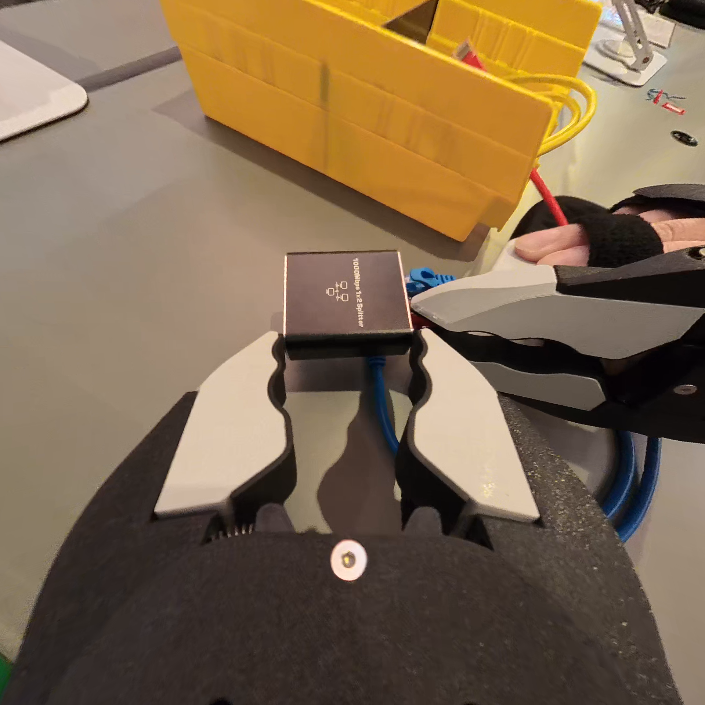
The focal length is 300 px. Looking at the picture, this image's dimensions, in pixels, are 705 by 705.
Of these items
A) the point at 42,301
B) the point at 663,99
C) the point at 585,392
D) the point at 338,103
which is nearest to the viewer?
the point at 585,392

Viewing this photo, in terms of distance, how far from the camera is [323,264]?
0.141 metres

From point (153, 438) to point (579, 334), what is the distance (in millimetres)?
141

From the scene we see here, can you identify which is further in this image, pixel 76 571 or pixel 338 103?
pixel 338 103

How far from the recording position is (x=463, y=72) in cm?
15.2

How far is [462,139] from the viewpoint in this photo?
178 millimetres

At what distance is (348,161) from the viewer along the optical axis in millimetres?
232

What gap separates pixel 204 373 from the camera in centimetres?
16.6

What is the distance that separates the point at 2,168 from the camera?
8.35 inches

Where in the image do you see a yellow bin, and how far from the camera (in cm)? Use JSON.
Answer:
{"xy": [361, 114], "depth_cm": 19.8}

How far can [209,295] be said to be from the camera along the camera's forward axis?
18.9cm

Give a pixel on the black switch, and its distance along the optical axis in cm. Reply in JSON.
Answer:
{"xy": [344, 295], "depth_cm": 13.4}

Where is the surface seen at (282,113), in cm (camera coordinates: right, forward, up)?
(-5.4, 22.8, 18.5)

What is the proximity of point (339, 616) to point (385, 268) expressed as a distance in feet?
0.416

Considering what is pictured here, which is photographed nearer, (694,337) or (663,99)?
(694,337)

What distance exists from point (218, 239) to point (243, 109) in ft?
0.412

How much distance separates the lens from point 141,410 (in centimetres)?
15.3

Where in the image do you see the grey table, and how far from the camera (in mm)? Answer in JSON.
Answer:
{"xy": [133, 247], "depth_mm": 198}

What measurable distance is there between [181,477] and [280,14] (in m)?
0.254

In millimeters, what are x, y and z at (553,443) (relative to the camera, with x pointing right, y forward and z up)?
(120, 177, -54)
